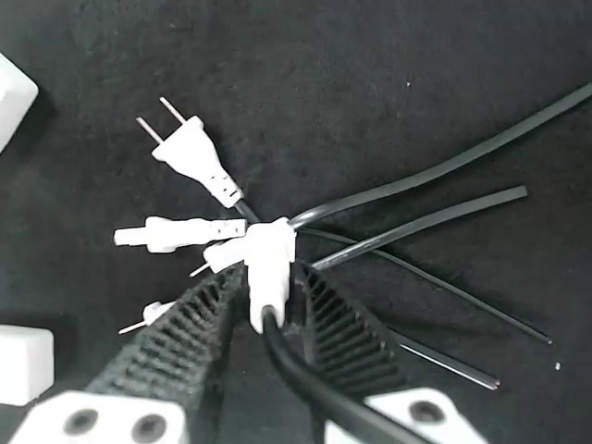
Tell me how far into the scene the point at (46, 386) sits, measured from the camera. Roughly is fine.
Answer:
20 cm
How much distance separates the camera from the point at (303, 256)? Roughly is fine.
Answer:
18 cm
Could you estimate how far the point at (534, 56) is from the camera? Roughly is fine.
Answer:
16 cm
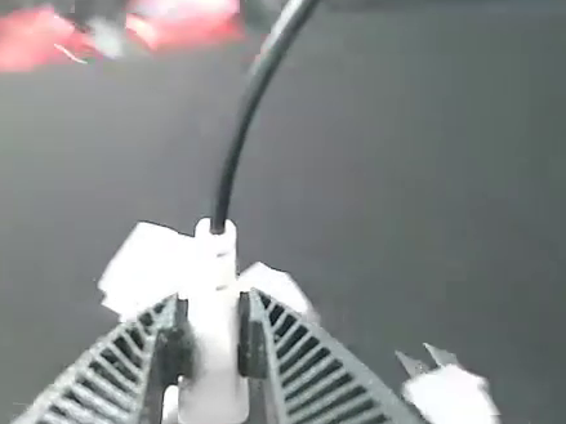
Tell me how far into the scene the point at (517, 329) sits, measured from the camera. Roughly is fine.
Answer:
25 cm
How much distance separates the camera from the point at (384, 304)? Roughly is fine.
Answer:
29 cm
Could you estimate how far the point at (31, 86) is from the camera? Roughly is fine.
Answer:
67 cm
